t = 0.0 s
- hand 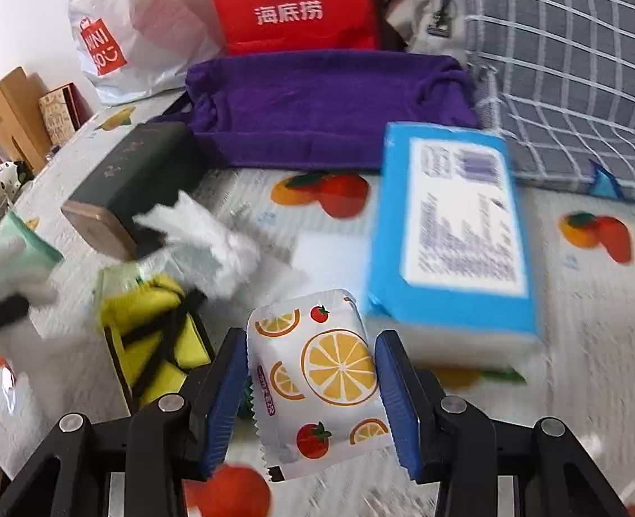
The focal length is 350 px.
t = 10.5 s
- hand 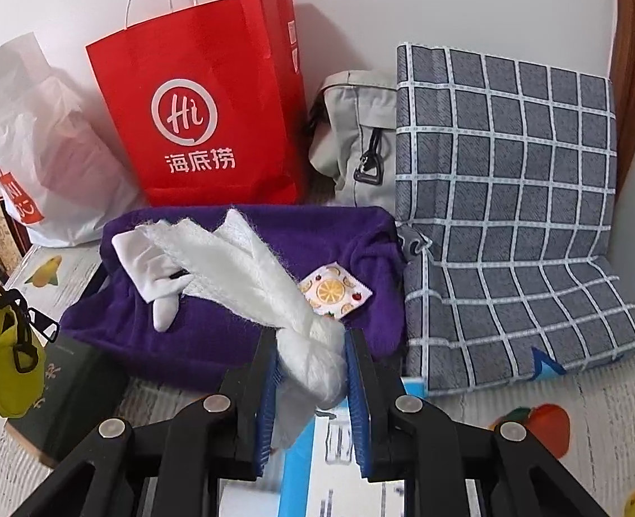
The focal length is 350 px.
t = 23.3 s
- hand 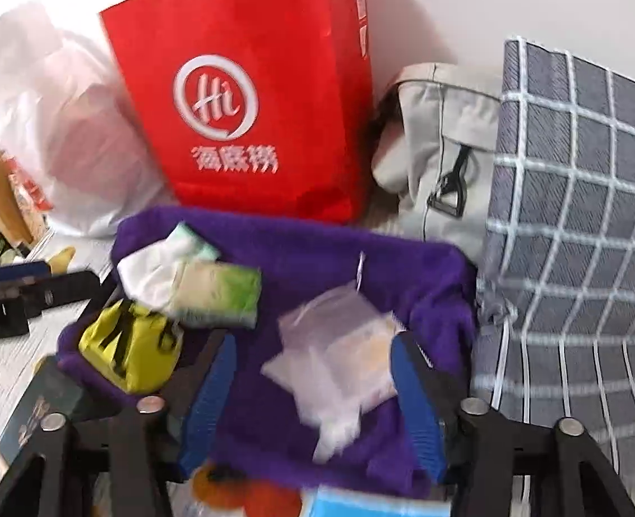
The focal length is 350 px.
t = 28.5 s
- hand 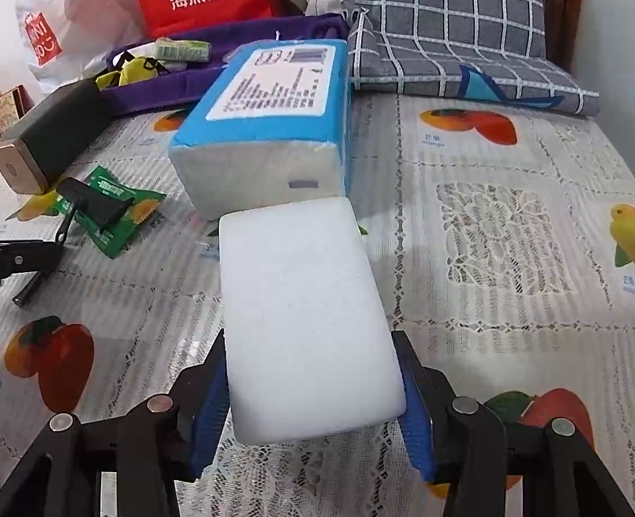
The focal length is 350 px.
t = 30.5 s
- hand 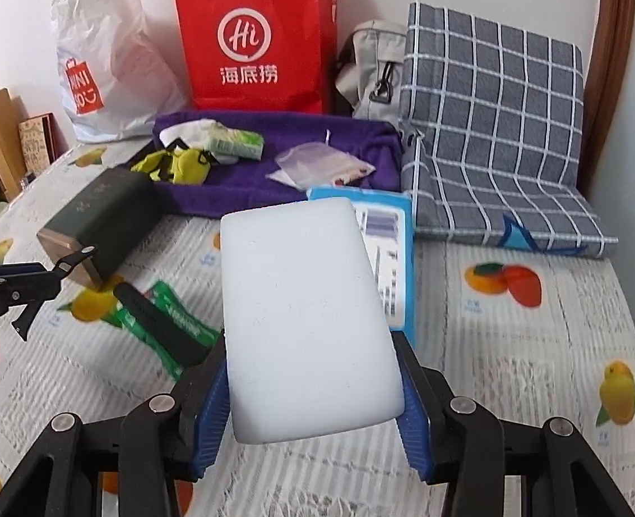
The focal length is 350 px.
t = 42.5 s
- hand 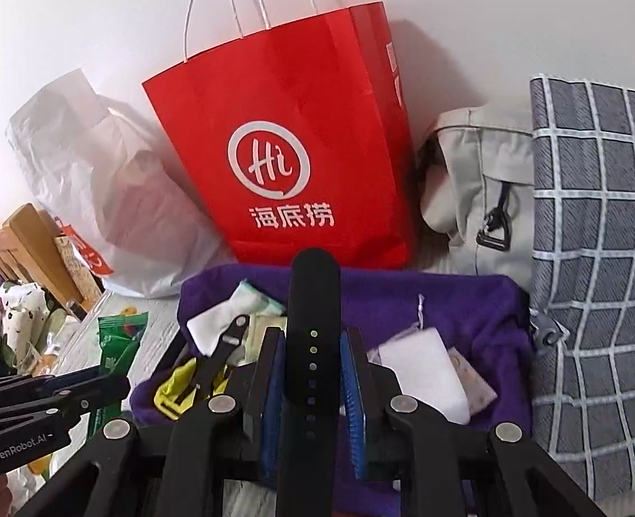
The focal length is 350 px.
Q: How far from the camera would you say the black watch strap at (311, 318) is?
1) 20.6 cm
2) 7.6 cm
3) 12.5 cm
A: 3)
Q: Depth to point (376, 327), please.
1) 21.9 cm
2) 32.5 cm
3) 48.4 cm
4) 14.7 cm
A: 2)
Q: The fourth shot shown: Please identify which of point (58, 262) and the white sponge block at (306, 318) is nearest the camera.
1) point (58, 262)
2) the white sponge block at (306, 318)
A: 2)
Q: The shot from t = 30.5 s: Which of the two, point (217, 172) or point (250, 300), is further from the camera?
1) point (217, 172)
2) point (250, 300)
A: 1)
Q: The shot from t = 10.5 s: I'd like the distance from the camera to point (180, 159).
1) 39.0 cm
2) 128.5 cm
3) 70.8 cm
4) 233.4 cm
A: 1)
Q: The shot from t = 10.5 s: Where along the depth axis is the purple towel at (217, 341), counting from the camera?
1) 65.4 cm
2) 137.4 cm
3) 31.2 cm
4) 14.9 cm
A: 3)
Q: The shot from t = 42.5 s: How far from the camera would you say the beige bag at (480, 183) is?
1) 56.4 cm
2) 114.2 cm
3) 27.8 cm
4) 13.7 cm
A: 3)
